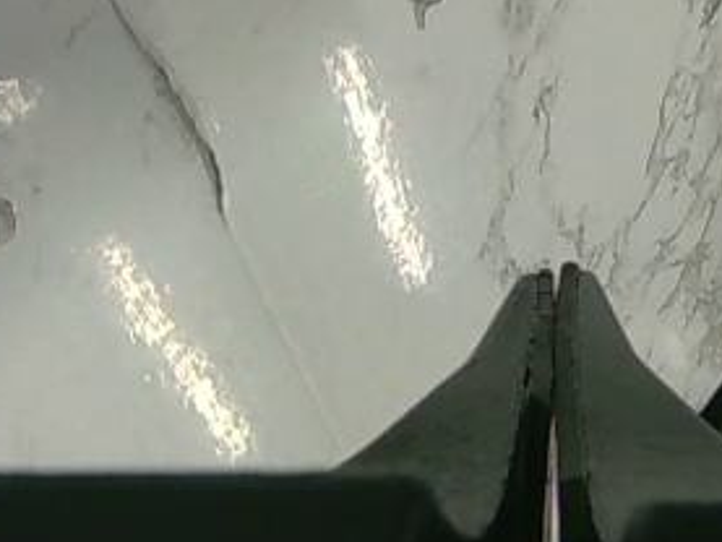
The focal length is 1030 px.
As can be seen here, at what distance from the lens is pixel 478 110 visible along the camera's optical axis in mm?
224

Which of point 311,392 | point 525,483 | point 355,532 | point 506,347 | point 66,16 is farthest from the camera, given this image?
point 311,392

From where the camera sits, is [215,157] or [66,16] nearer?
[66,16]

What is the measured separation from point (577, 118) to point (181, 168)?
0.119 metres

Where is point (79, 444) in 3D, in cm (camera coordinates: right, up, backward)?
(-4.6, -2.8, -18.7)

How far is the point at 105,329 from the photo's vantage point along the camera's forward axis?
7.05 inches

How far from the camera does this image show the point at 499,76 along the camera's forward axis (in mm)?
223

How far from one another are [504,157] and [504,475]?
0.170 metres

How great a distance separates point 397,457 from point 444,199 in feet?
0.496

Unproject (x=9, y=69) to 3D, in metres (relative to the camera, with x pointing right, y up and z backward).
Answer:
(-0.046, 0.027, -0.145)

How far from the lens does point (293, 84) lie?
18.2 cm

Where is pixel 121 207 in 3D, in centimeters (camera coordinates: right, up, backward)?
(-3.7, 1.0, -16.9)

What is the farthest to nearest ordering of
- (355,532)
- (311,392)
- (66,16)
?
1. (311,392)
2. (66,16)
3. (355,532)

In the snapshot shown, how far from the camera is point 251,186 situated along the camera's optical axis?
18.6 centimetres

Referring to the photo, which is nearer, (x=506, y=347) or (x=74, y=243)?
(x=506, y=347)

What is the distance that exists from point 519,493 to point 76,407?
124 mm

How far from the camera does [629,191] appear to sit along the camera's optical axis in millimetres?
297

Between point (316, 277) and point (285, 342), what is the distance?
0.048ft

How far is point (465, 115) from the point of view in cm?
22.1

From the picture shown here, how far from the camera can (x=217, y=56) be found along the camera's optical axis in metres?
0.167

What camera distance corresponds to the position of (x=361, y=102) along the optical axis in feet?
0.644
